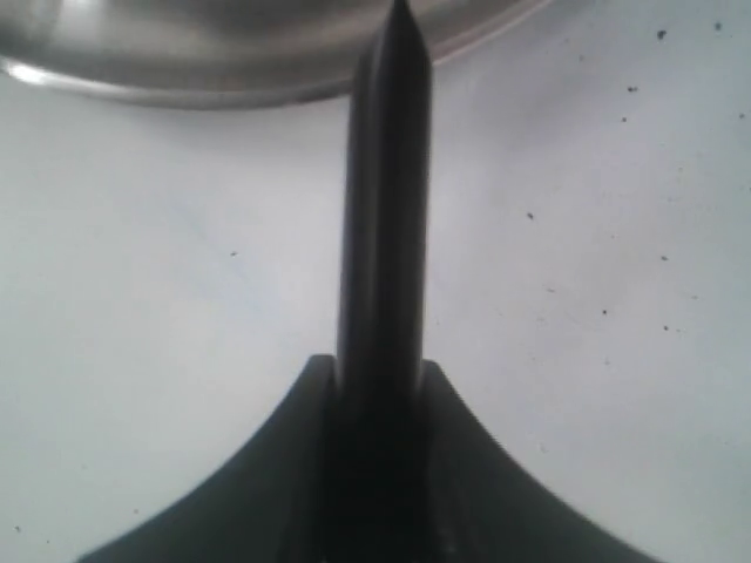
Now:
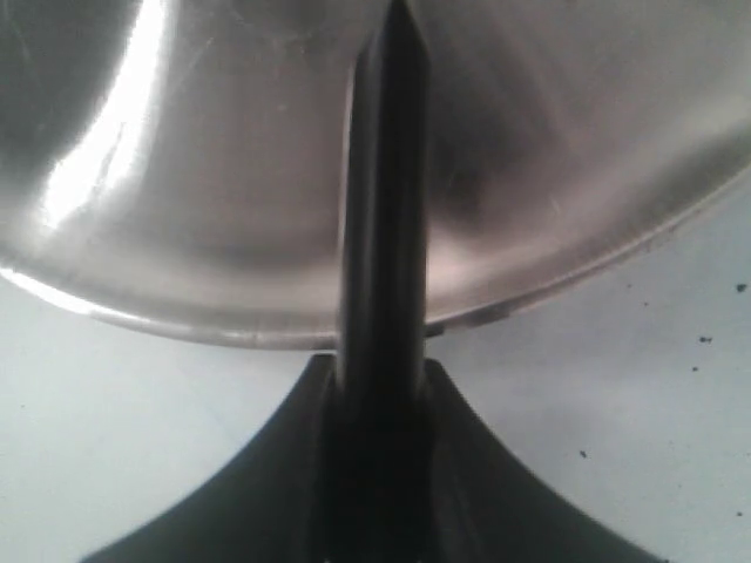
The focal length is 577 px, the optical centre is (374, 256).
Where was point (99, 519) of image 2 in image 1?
[69, 346]
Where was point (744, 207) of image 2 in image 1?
out of view
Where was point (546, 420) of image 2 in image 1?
[488, 192]
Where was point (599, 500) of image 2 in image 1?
[536, 263]
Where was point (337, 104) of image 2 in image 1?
out of view
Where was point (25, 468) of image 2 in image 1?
out of view
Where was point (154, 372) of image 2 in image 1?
[118, 181]
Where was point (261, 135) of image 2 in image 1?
out of view
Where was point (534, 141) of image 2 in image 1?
out of view
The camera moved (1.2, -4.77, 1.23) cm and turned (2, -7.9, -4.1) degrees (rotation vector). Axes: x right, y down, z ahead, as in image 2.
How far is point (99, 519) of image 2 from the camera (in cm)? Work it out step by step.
Match in image 1: (69, 346)
Lens distortion: small
Corrected for the turn = (69, 346) rotated by (-2, 7.9, 4.1) degrees = (157, 343)
Shift in y = 343 - 519 = -176 px
Pixels from centre = 343 - 256 = 87 px
Depth = (focal length * move down - pixels from centre * move ahead) / shift = (577 * (-4.77) - 87 * 1.23) / (-176) = (-2752.29 - 107.01) / (-176) = -2859.3 / (-176) = 16.2 cm
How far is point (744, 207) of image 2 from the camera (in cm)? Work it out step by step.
Match in image 1: out of view, so can't triangulate
Depth ≈ 11.9 cm
